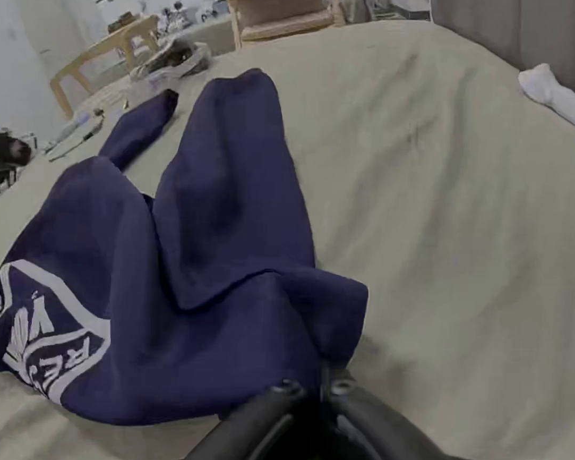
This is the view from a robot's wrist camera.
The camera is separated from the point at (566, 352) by 120 mm.
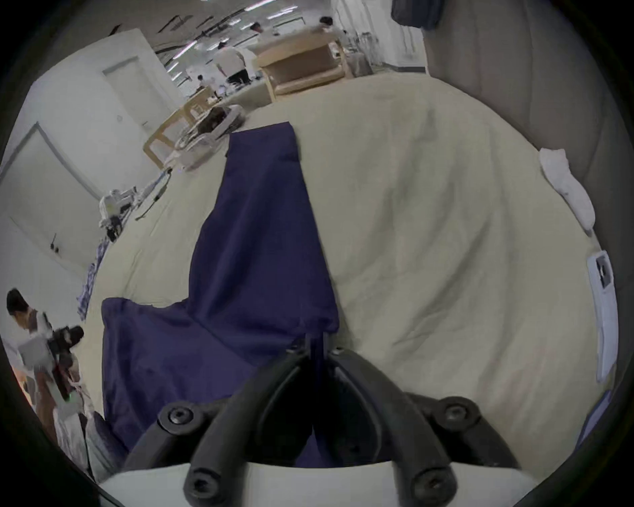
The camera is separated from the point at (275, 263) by 170 mm.
